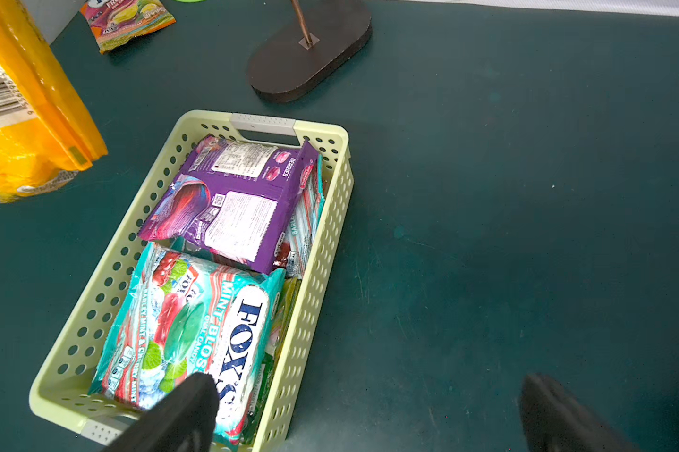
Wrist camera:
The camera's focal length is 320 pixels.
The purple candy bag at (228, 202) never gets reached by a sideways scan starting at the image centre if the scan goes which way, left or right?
Right
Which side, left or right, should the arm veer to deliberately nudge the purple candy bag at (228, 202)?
Left
